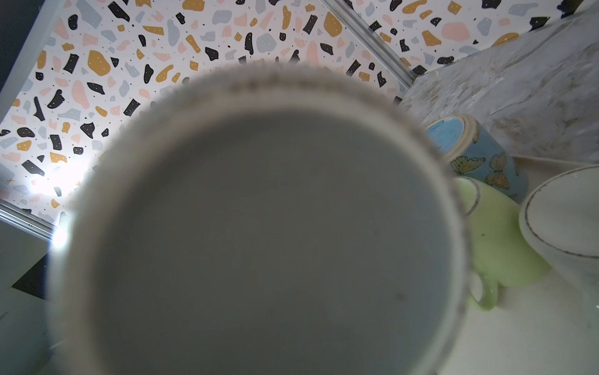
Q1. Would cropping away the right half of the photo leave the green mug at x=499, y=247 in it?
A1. no

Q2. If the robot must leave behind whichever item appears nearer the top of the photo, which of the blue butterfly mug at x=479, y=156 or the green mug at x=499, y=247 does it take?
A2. the green mug

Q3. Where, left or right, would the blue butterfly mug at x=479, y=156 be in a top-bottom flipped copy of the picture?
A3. right

